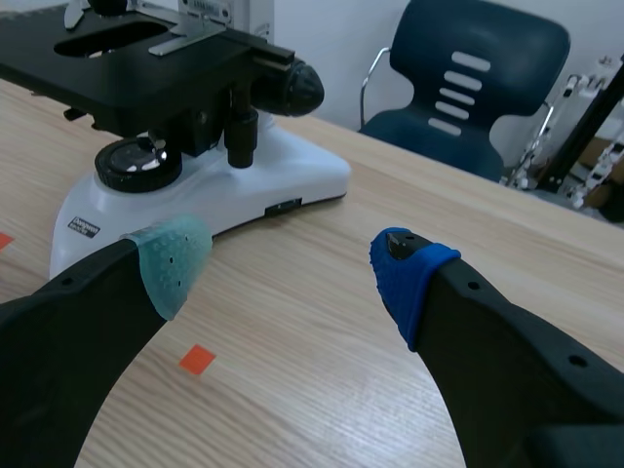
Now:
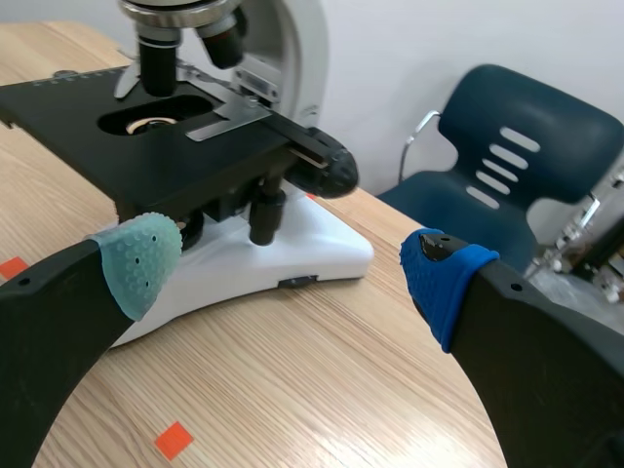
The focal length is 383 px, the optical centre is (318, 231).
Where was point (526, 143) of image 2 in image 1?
[478, 64]
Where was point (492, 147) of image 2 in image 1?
[446, 74]
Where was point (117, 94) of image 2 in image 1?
[67, 25]
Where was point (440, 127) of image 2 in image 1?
[392, 63]
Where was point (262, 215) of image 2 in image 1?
[238, 137]
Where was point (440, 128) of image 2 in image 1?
[392, 64]
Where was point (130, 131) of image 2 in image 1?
[89, 58]
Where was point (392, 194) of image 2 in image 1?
hidden
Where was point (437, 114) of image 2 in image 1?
[387, 50]
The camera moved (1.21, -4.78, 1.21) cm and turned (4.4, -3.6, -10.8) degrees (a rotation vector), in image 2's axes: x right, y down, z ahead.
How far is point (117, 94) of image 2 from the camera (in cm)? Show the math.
Same point in image 1: (67, 25)
Lens distortion: small
With the camera's turn undone = (67, 25) rotated by (-4.4, 3.6, 10.8) degrees = (146, 30)
Parallax in y = 30 - 94 = -64 px
Pixels from centre = 30 - 231 = -201 px
Depth = (focal length * move down - pixels from centre * move ahead) / parallax = (383 * (-4.78) - (-201) * 1.21) / (-64) = (-1830.74 - (-243.21)) / (-64) = -1587.53 / (-64) = 24.8 cm
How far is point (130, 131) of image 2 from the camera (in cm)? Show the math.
Same point in image 1: (89, 58)
Lens distortion: small
With the camera's turn undone = (89, 58) rotated by (-4.4, 3.6, 10.8) degrees = (158, 62)
Parallax in y = 62 - 131 = -69 px
Pixels from centre = 62 - 231 = -169 px
Depth = (focal length * move down - pixels from centre * move ahead) / parallax = (383 * (-4.78) - (-169) * 1.21) / (-69) = (-1830.74 - (-204.49)) / (-69) = -1626.25 / (-69) = 23.6 cm
